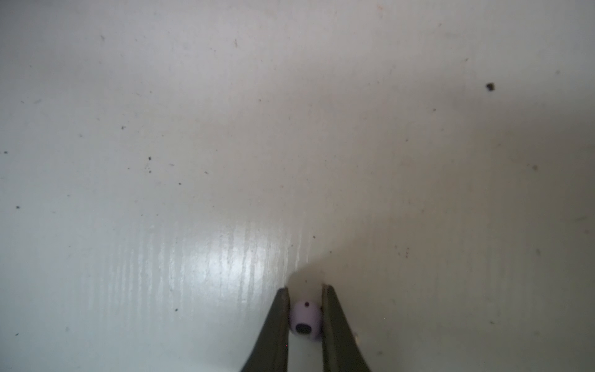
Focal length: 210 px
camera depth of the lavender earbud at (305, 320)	8.7 centimeters
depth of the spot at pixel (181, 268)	10.3 centimeters
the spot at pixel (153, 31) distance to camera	10.2 centimeters
